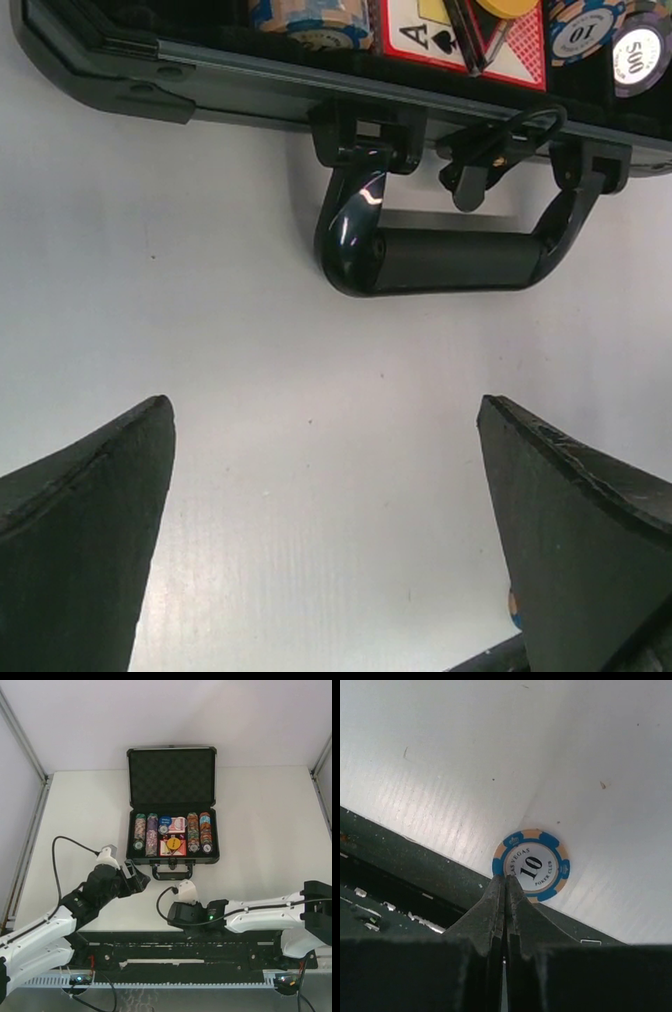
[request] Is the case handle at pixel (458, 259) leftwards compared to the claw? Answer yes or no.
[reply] no
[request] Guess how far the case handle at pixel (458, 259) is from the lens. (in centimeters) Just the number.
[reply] 24.2
